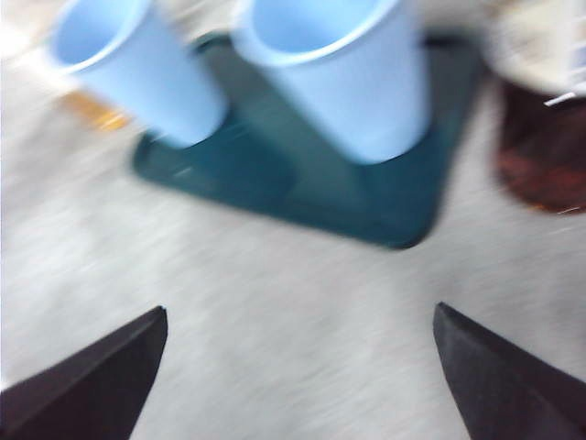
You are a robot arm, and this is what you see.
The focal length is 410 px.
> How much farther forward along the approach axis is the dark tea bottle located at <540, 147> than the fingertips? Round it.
7 centimeters.
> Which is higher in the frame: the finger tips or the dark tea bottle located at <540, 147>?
The dark tea bottle located at <540, 147>.
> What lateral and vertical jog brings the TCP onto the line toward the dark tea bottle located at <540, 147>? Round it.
Right by 10 centimeters and up by 4 centimeters.
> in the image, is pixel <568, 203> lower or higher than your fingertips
Higher.
